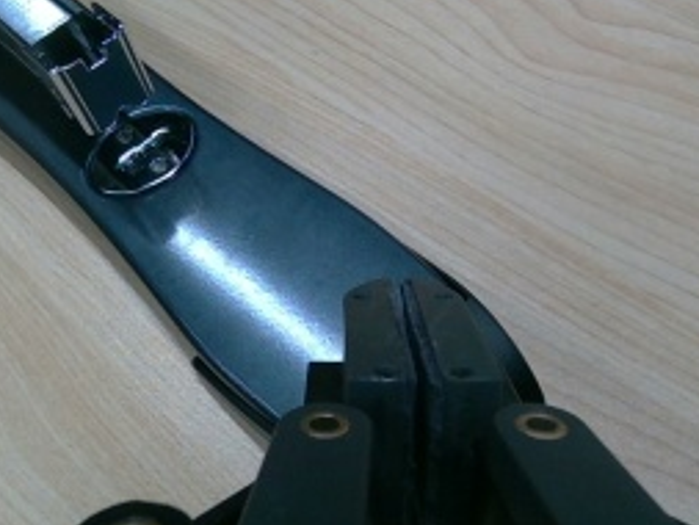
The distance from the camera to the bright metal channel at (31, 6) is 5.3 inches.
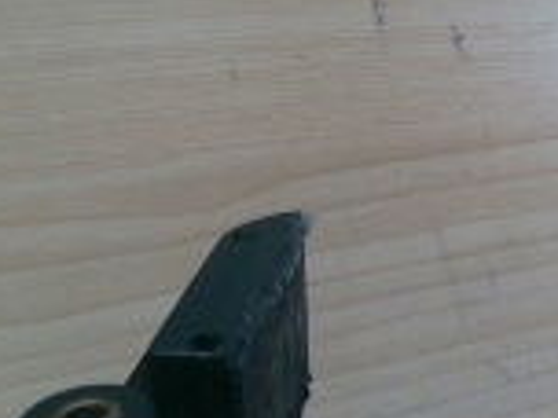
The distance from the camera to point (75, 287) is 7.1 inches.
